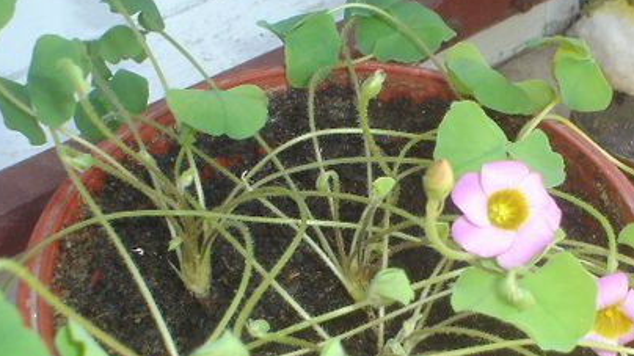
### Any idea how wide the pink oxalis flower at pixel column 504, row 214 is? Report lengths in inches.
1.4in

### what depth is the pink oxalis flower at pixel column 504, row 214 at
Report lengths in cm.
52.9cm

